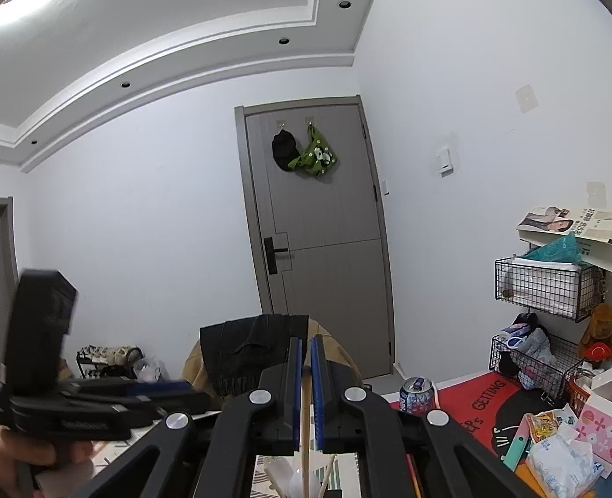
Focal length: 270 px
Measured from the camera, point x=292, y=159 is 5.5ft away.
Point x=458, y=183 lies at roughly 2.8ft from the camera.
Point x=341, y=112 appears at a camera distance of 5.6ft.
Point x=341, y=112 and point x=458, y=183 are 3.8ft apart.
